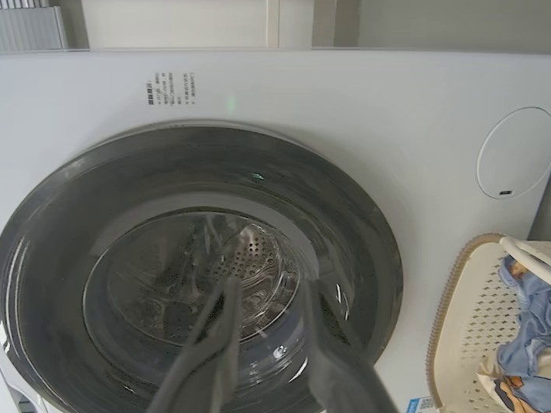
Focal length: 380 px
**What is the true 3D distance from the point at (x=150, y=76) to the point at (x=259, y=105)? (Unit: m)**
0.105m.

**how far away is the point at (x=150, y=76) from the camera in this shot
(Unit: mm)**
350mm.

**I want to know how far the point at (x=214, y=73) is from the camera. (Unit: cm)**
35.7cm.

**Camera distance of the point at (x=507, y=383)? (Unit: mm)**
426mm.

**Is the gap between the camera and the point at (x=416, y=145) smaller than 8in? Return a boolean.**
False

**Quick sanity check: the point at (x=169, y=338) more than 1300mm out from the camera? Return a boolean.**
False

